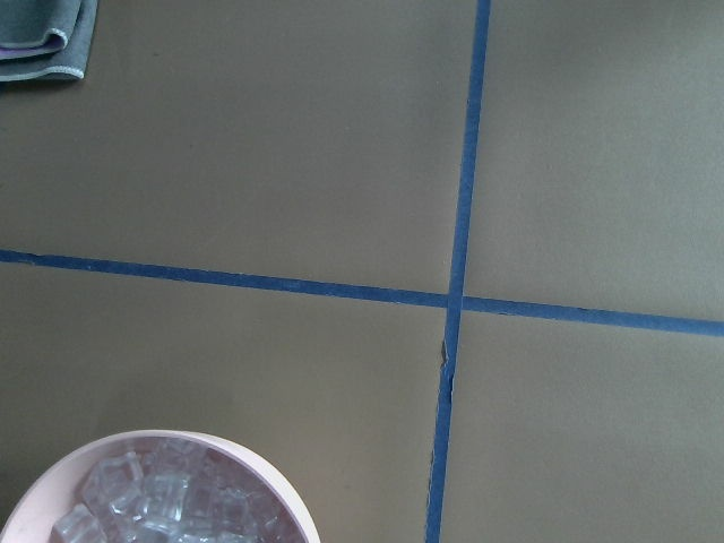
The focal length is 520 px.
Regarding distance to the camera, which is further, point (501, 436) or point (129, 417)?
point (129, 417)

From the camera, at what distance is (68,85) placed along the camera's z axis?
44.2 cm

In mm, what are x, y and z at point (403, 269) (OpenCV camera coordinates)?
(30, 0, 390)

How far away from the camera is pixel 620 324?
368 millimetres

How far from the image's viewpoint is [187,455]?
33.3cm

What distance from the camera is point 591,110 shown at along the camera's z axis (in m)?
0.387

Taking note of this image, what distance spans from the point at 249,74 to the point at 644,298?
0.345 metres

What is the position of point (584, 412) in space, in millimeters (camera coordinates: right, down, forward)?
(154, 100, 364)

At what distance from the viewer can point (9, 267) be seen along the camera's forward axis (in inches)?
16.88

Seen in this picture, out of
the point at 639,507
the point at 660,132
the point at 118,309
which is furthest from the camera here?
the point at 118,309

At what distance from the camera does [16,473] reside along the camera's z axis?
0.407 metres

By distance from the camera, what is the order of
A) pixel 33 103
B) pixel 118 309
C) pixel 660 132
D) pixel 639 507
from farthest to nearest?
1. pixel 33 103
2. pixel 118 309
3. pixel 660 132
4. pixel 639 507

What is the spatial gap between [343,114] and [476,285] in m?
0.168

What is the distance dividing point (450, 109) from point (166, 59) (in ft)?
0.781

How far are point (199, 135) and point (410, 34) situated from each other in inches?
7.30

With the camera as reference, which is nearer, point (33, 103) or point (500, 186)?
point (500, 186)

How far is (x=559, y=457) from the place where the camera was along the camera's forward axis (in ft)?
1.190

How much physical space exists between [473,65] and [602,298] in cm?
19.9

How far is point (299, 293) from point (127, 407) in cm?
16.0

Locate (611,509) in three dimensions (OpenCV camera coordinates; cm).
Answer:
(16.9, 16.3, 35.5)

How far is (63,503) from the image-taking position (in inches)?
13.22

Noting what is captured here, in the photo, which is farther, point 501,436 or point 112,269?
point 112,269

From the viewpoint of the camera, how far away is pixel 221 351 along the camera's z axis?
40.0 centimetres
